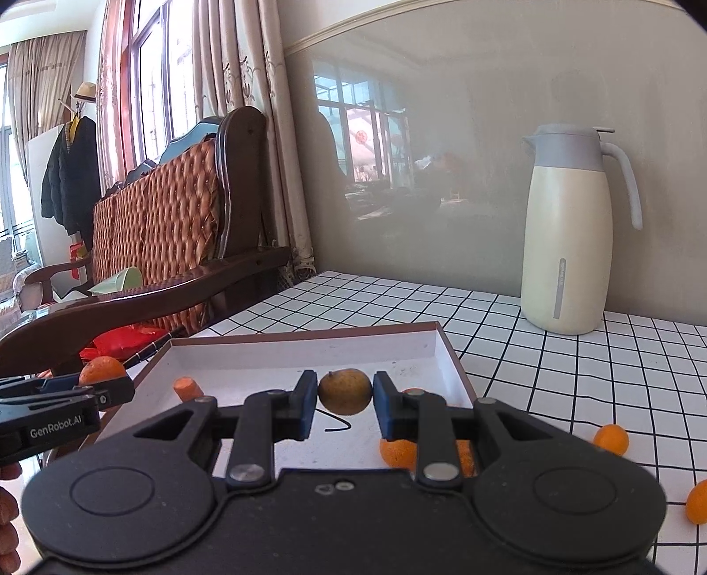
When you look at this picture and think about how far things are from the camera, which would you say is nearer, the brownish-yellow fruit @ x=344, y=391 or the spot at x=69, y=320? The brownish-yellow fruit @ x=344, y=391
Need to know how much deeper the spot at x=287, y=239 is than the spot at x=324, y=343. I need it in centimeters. 38.8 cm
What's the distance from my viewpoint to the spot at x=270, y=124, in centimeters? 66.2 cm
